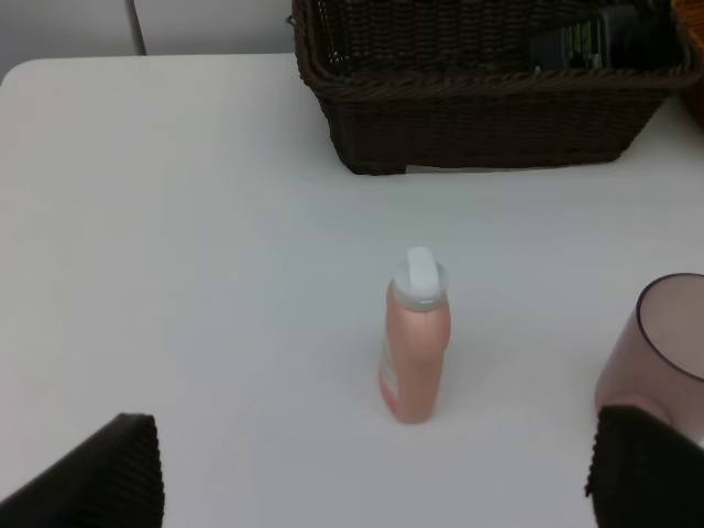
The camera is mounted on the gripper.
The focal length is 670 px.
<question>What two moves in the plane at right angles to the fingers would put the TCP in line with the dark brown basket near (424, 83)?
A. right: 0.04 m, up: 0.01 m B. left: 0.04 m, up: 0.01 m</question>
<answer>A</answer>
<question>Which sits nearest the claw tips: the pink bottle near (416, 340) or the mauve cup?
A. the mauve cup B. the pink bottle</question>
<answer>B</answer>
<question>Please estimate how far the dark brown basket near (424, 83) lies ahead of the gripper tips along its pointing axis.
A. 0.72 m B. 0.36 m</question>
<answer>B</answer>
